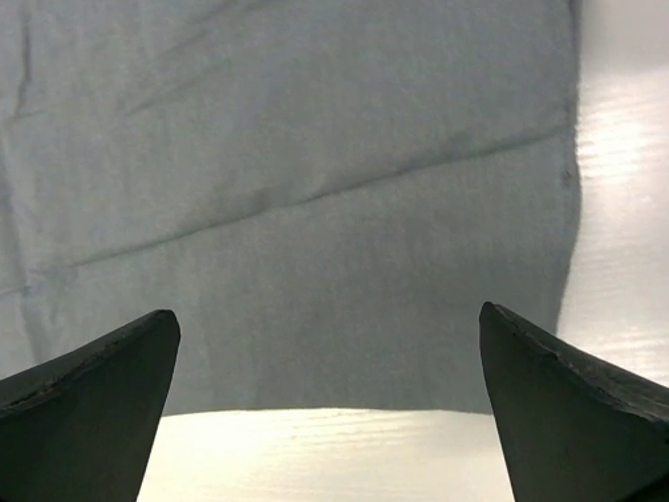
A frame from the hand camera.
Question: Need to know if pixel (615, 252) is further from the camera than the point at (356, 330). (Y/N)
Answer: N

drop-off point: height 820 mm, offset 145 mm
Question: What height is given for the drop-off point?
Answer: 820 mm

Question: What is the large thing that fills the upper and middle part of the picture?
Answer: It is a piece of grey-blue cloth with a few creases.

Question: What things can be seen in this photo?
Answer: creased cloth, pale surface, two dark gripper fingers

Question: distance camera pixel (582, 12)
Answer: about 22.0 cm

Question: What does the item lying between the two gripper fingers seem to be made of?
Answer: woven fabric

